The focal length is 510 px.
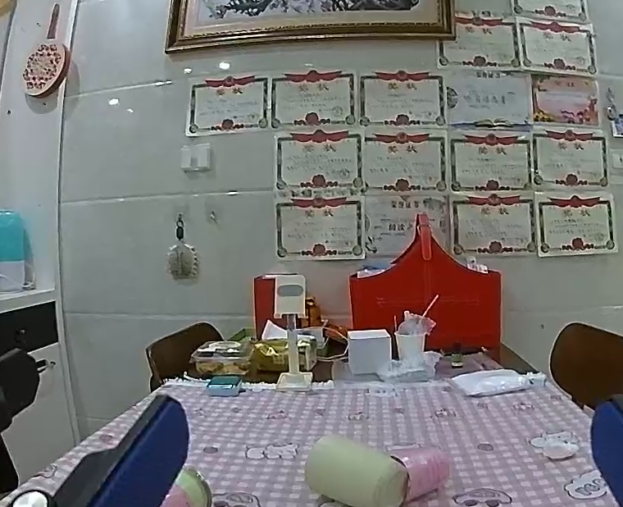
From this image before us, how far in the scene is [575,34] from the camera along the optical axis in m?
1.434

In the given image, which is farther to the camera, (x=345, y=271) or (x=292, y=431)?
(x=345, y=271)

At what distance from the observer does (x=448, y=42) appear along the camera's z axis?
1498mm

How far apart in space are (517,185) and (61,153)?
1599mm

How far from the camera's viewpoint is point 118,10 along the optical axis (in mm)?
1659

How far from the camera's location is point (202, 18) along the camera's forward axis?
1.601 m

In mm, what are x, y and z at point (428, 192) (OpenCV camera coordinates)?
(357, -189, 1522)

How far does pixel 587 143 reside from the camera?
144.3 centimetres

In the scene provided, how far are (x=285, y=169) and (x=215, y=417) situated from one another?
0.907 meters

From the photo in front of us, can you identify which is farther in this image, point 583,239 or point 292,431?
point 583,239

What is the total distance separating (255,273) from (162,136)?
563 mm

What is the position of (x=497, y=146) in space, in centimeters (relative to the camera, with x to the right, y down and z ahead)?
(57.5, -33.9, 148.8)

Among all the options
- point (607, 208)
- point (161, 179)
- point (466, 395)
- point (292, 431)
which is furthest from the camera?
point (161, 179)

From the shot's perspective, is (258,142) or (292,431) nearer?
(292,431)

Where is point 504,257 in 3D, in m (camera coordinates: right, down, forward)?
(0.596, 0.011, 1.493)

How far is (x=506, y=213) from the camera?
148.9cm

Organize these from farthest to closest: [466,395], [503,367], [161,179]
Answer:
[161,179] → [503,367] → [466,395]

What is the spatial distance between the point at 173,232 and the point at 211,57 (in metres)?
0.597

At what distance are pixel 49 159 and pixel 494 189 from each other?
1560 millimetres

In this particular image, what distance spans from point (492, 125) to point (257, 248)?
2.745 feet

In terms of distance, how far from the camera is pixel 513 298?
1491 millimetres

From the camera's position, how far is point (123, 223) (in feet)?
5.460

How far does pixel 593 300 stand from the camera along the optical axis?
1.452 m
